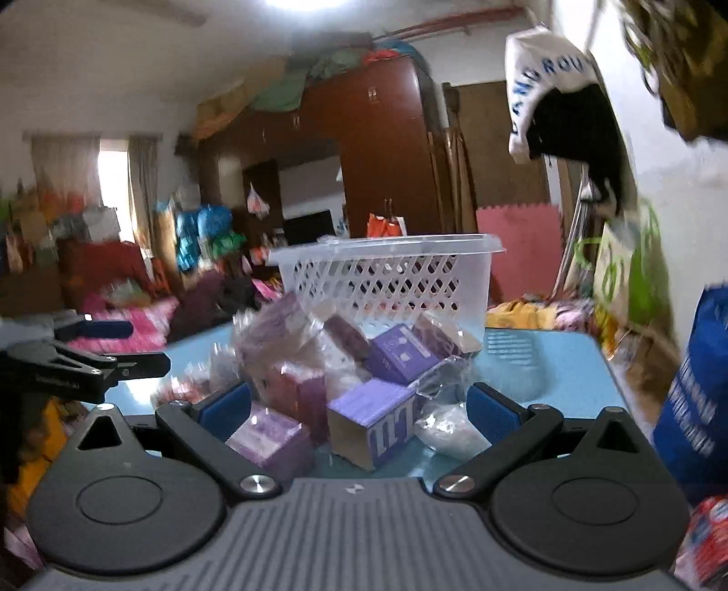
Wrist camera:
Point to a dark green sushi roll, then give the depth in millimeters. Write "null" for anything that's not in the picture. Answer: null
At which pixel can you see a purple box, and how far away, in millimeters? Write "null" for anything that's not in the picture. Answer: (371, 423), 188mm
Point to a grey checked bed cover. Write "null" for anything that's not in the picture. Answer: null
